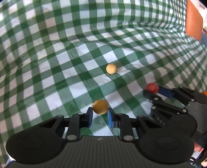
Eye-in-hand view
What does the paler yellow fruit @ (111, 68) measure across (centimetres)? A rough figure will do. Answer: 3 centimeters
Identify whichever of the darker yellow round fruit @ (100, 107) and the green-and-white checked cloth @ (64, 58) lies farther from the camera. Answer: the green-and-white checked cloth
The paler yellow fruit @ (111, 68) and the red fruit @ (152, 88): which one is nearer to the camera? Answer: the red fruit
